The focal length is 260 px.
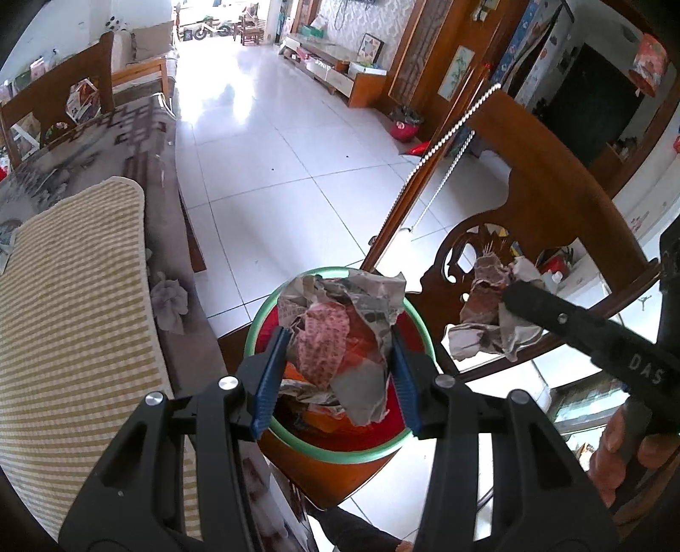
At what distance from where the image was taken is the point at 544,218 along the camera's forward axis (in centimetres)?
29.2

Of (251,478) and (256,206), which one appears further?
(256,206)

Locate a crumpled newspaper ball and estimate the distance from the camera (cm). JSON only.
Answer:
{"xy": [340, 327], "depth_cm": 9.7}

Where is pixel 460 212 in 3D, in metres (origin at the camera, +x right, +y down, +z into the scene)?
(0.818, -0.361, 1.599)

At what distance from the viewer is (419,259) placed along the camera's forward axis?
51.64 inches

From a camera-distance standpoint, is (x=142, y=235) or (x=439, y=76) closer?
(x=142, y=235)

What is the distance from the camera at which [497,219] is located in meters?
0.35

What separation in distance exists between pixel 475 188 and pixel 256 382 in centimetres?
218.2

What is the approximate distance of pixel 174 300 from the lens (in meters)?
0.21

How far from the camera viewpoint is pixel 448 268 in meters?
0.45

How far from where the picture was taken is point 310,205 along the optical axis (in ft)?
4.36

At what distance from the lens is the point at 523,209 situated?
1.023 ft

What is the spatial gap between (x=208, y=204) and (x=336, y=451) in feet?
4.20

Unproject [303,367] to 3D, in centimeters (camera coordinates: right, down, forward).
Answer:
(-1.3, 3.7, 9.0)

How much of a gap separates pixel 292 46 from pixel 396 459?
406.0cm

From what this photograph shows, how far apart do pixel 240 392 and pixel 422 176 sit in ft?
1.34

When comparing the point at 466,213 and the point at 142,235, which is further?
the point at 466,213

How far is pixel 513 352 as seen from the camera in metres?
0.12

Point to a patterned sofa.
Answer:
[152, 43]

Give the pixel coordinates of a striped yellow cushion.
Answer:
(72, 297)

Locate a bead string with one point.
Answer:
[446,136]
